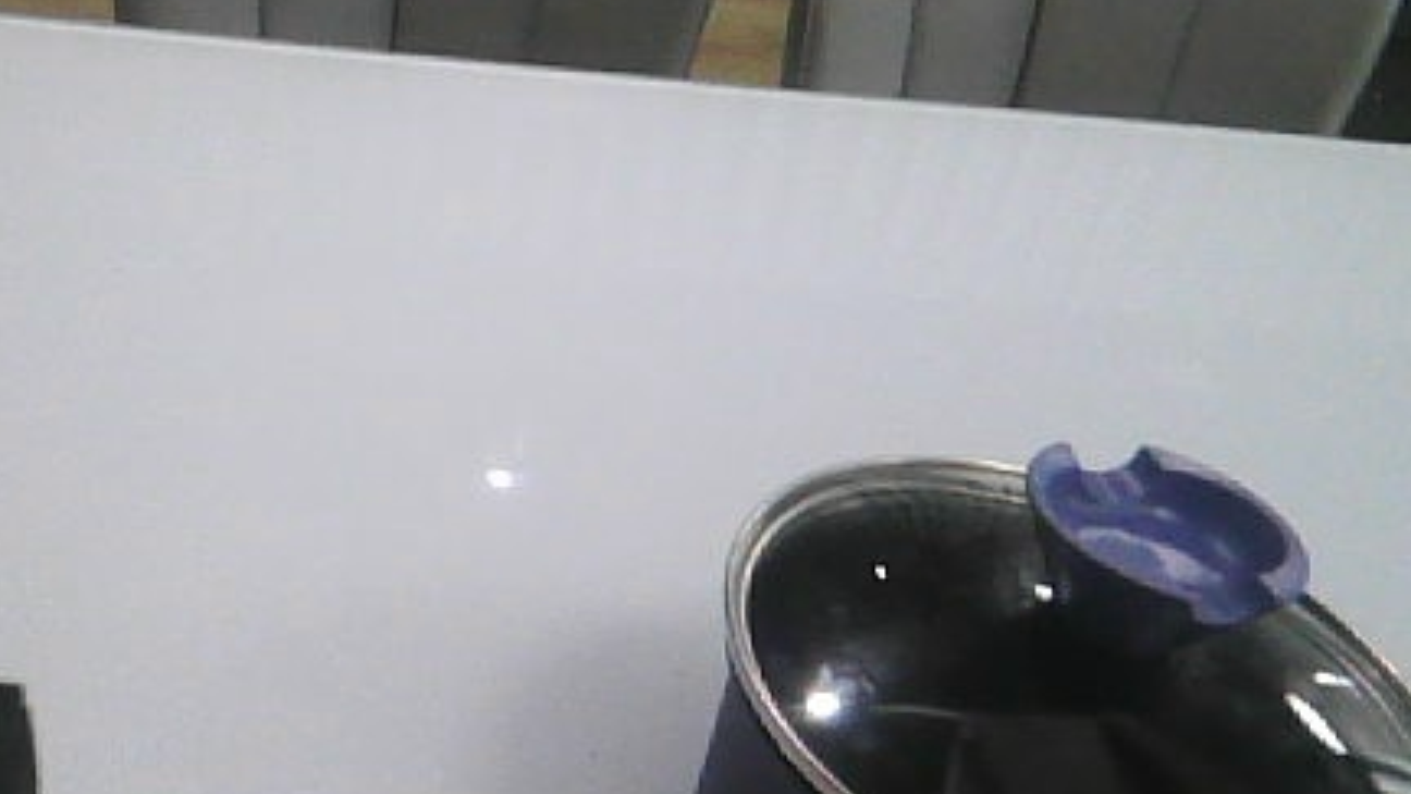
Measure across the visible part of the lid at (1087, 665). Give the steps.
True span ~ 16.6 cm
Edge pixels: (731, 641), (1402, 688)
Apparent span = sqrt((1402 - 731)**2 + (688 - 641)**2) = 673 px
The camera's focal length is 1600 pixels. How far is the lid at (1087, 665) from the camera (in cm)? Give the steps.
Distance from the camera = focal length * true span / apparent span = 1600 * 16.6 / 673 = 39.5 cm
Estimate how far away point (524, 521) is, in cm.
54.8
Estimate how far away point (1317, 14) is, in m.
1.256
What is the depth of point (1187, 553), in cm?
35.1
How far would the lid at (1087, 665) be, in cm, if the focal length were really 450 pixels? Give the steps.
Distance from the camera = focal length * true span / apparent span = 450 * 16.6 / 673 = 11.1 cm
